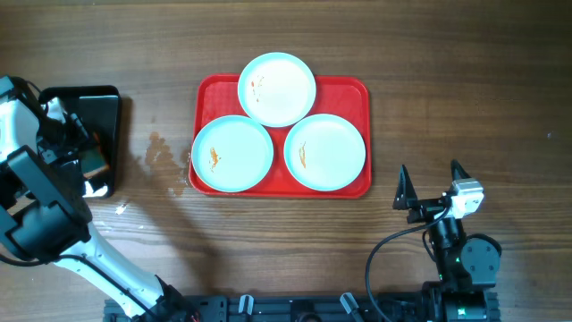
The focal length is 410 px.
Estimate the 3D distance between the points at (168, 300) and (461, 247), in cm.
47.0
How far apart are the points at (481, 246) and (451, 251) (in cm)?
4.8
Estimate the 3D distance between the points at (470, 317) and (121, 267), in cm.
53.4
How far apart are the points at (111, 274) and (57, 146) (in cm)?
32.1
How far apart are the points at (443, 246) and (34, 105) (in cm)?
71.1
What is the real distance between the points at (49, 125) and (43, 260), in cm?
30.8
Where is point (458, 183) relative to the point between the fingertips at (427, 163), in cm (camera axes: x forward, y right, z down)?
0.4, 5.9, 3.8
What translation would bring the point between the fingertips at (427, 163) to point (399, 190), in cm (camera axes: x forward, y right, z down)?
-0.9, -5.3, 5.0
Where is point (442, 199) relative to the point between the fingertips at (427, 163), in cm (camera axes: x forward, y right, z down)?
-6.0, 0.5, 6.1
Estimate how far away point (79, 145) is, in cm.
81.6
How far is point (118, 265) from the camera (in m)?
0.603
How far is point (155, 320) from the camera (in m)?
0.680
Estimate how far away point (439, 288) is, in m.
0.648
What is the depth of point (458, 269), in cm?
61.2
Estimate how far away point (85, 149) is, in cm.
83.5
